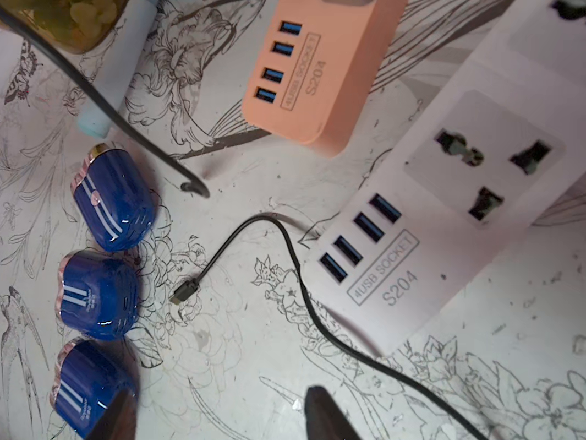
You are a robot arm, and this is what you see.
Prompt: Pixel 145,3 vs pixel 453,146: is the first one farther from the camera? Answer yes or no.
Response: yes

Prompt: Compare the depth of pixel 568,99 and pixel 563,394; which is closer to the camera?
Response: pixel 568,99

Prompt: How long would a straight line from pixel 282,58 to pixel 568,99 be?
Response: about 0.107 metres

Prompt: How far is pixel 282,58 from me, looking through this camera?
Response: about 0.178 metres

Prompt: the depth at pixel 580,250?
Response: about 0.158 metres

